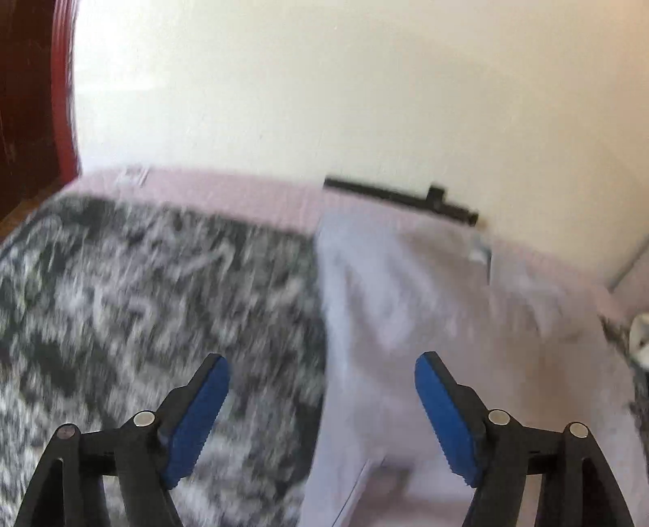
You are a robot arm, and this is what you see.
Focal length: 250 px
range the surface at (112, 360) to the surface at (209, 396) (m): 0.184
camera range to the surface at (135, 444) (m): 0.044
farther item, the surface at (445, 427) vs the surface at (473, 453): surface at (445, 427)
